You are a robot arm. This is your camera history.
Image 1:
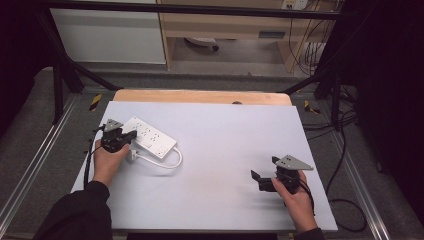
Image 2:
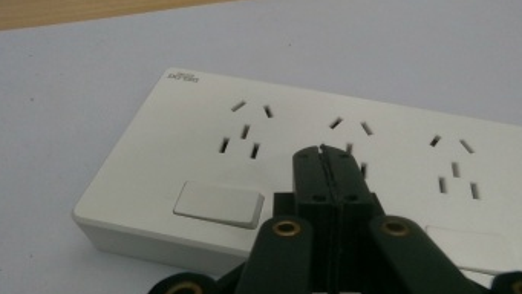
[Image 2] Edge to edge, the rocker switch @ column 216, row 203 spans 0.5 inches.
